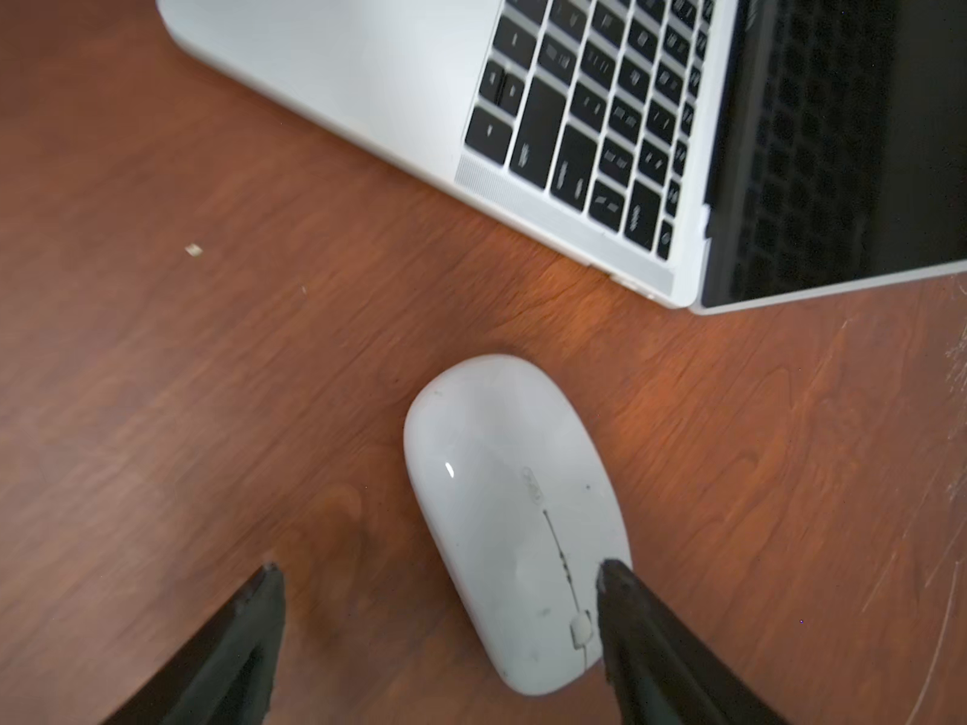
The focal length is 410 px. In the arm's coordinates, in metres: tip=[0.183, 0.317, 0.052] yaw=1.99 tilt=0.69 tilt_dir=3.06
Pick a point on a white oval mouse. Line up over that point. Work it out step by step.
White oval mouse: pixel (500, 471)
Where the gripper would land: (403, 536)
Gap right in the image: about 0.025 m
Gap up in the image: about 0.022 m
Image right, in the arm's axes = (cos(yaw), sin(yaw)) = (cos(1.99), sin(1.99)) = (-0.407, 0.913)
Image up, in the arm's axes = (-sin(yaw), cos(yaw)) = (-0.913, -0.407)
Move = gap right * image right + gap up * image up = 0.025 * (-0.407, 0.913) + 0.022 * (-0.913, -0.407) = (-0.030, 0.014) m
New position = tip + move = (0.183, 0.317) + (-0.030, 0.014) = (0.153, 0.331) m
Length of the move = sqrt((-0.030)^2 + 0.014^2) = 0.033 m
Lined up before moving (within 0.02 m)? 0.033 >= 0.02, so no
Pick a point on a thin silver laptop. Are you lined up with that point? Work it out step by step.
Thin silver laptop: pixel (324, 57)
Where the gripper would land: (403, 536)
Gap right in the image: about -0.031 m
Gap up in the image: about 0.143 m
Image right, in the arm's axes = (cos(yaw), sin(yaw)) = (cos(1.99), sin(1.99)) = (-0.407, 0.913)
Image up, in the arm's axes = (-sin(yaw), cos(yaw)) = (-0.913, -0.407)
Move = gap right * image right + gap up * image up = -0.031 * (-0.407, 0.913) + 0.143 * (-0.913, -0.407) = (-0.118, -0.087) m
New position = tip + move = (0.183, 0.317) + (-0.118, -0.087) = (0.065, 0.230) m
Length of the move = sqrt((-0.118)^2 + (-0.087)^2) = 0.147 m
Lined up (within 0.02 m)? 0.147 >= 0.02, so no
